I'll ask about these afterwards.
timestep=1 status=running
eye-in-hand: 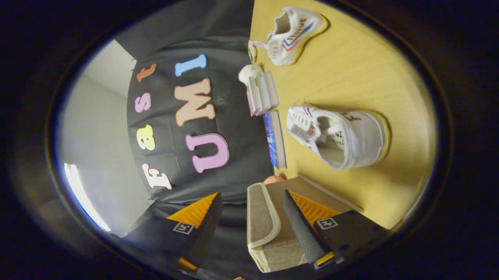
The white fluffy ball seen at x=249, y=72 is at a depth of 525 mm.
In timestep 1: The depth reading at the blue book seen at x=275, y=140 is 530 mm.
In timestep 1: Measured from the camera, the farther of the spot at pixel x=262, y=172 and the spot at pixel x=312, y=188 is the spot at pixel x=262, y=172.
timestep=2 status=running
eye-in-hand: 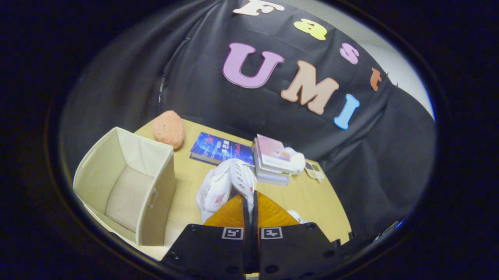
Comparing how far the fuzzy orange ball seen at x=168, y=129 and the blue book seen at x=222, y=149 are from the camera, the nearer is the fuzzy orange ball.
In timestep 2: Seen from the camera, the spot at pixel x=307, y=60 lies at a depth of 581 mm.
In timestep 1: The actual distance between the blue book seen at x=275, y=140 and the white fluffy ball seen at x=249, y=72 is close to 390 mm.
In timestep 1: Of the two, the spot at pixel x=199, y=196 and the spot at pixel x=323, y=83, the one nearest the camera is the spot at pixel x=323, y=83.
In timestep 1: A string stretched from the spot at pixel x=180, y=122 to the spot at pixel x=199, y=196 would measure 743 mm.
